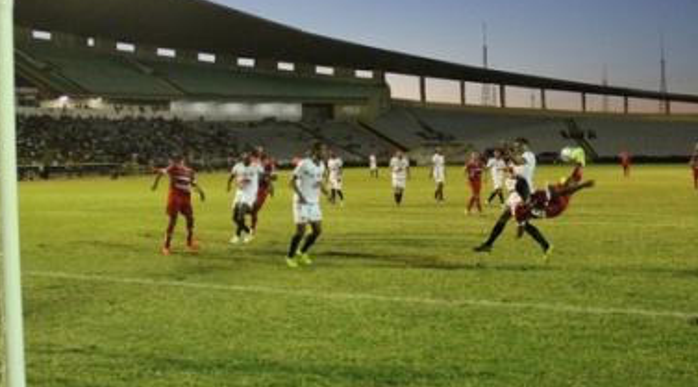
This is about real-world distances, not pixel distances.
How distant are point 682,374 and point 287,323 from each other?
361 cm

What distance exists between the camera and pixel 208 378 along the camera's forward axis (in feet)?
20.4

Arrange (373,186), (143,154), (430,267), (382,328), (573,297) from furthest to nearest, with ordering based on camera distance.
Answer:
(143,154)
(373,186)
(430,267)
(573,297)
(382,328)

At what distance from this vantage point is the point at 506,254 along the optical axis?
1340 centimetres

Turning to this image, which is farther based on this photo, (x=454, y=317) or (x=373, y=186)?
(x=373, y=186)

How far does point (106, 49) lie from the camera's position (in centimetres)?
6768

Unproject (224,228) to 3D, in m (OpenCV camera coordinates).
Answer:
(-2.76, 0.78, 18.80)

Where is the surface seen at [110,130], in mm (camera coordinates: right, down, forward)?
(-17067, -4501, 59892)

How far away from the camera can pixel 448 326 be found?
7.93m

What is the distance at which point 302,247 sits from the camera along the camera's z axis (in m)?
14.0

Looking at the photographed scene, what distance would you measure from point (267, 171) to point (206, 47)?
180ft

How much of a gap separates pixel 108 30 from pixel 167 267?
5240 cm

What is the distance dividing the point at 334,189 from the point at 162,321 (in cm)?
1757

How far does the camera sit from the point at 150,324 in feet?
26.9

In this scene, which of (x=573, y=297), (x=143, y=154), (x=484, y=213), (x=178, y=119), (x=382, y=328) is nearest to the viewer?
(x=382, y=328)

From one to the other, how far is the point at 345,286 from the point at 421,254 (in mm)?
3244

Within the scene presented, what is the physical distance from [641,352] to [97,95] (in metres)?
56.4

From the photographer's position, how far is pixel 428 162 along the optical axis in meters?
73.7

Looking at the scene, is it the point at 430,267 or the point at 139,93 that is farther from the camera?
the point at 139,93

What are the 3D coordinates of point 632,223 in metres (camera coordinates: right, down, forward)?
(6.20, 0.64, 18.61)

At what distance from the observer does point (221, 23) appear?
62.1 meters

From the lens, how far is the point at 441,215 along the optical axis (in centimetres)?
2139

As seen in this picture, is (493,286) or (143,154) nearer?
(493,286)
